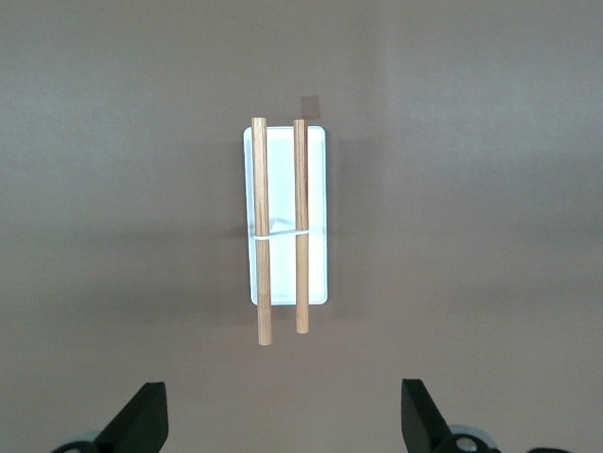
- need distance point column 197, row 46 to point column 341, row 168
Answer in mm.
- ~240 mm
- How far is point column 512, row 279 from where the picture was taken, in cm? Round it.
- ~55 cm
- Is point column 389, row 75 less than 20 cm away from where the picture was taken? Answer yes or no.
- no
